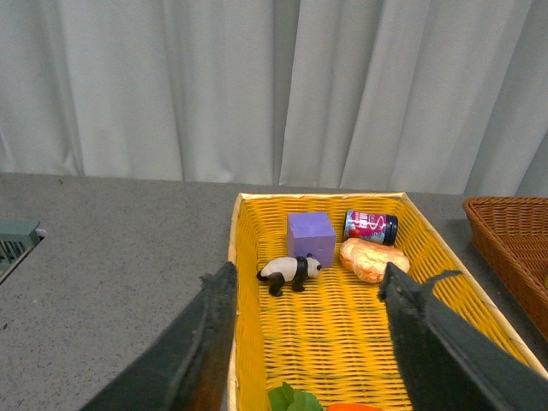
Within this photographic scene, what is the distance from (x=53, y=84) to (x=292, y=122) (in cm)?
44.4

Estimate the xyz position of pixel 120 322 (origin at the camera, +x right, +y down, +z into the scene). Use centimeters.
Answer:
(-18.6, 13.5, 41.2)

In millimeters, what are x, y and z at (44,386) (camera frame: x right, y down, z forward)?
(-231, 178, 343)

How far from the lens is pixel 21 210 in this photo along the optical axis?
0.60m

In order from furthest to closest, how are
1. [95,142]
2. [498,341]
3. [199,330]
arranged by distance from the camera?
1. [95,142]
2. [498,341]
3. [199,330]

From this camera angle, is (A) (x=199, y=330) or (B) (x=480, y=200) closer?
(A) (x=199, y=330)

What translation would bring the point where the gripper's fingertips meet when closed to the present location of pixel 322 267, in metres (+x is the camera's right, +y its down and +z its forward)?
(0.061, 0.064, 0.395)

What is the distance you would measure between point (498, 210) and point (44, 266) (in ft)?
2.38

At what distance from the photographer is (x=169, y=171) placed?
0.70 metres

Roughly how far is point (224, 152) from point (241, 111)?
0.10 m

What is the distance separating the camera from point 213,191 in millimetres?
680

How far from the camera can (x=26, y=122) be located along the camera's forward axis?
64.4cm

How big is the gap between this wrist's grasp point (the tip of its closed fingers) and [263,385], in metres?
0.28

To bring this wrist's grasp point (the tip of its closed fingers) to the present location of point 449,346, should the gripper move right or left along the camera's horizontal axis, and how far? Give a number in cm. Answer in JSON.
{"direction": "right", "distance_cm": 2.5}

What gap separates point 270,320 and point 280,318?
0.044ft

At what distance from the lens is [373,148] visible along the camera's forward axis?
0.65 meters

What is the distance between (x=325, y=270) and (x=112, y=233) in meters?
0.35

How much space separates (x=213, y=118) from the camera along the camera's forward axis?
646 mm

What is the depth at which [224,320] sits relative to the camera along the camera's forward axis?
82 mm

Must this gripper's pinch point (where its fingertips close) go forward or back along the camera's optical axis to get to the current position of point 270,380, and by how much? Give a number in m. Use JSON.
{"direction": "forward", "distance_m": 0.250}

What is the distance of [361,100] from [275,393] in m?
0.48

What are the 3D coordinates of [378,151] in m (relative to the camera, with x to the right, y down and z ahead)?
(0.202, -0.115, 0.658)

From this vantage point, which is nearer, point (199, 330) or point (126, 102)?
point (199, 330)

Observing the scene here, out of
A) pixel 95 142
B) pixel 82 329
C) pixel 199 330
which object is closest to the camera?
pixel 199 330

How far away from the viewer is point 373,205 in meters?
0.57

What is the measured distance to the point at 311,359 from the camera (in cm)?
37.6

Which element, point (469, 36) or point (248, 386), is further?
point (469, 36)
